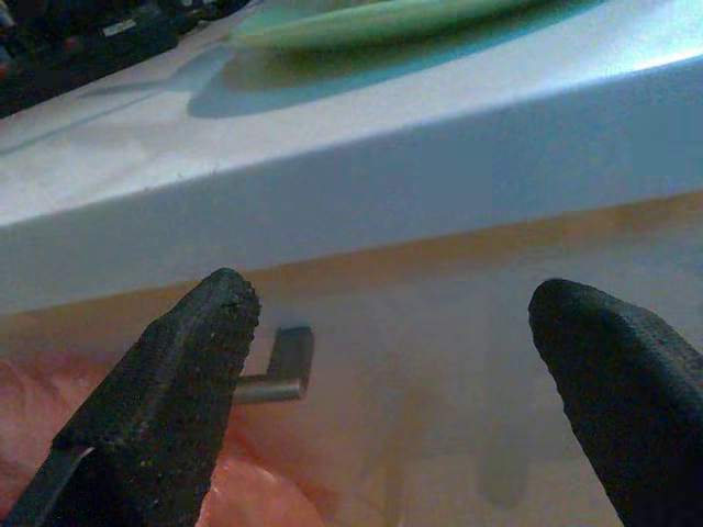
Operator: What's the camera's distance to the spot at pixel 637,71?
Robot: The camera is 10.2 cm from the spot at pixel 637,71.
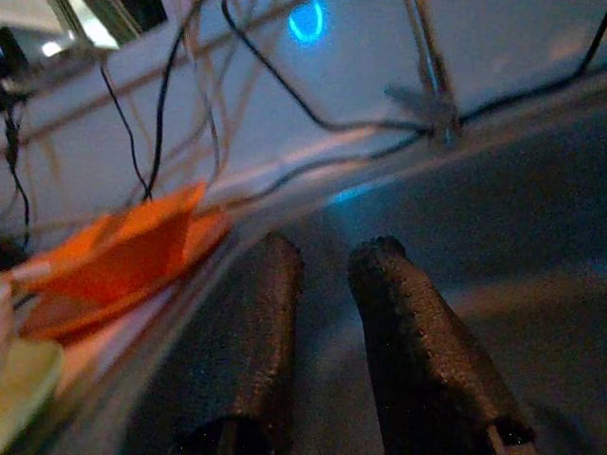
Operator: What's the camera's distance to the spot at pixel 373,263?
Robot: The camera is 8.6 cm from the spot at pixel 373,263.
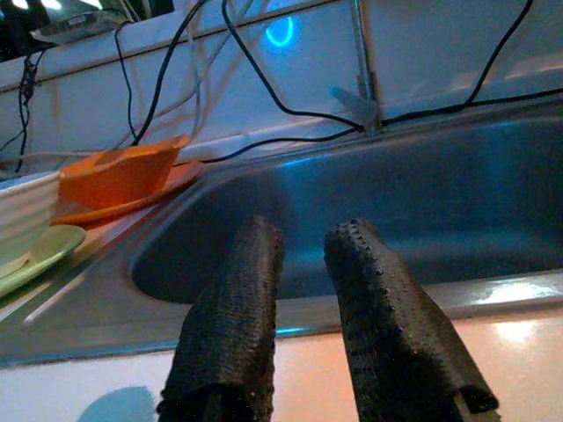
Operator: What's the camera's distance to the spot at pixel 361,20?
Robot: The camera is 45.5 cm from the spot at pixel 361,20.
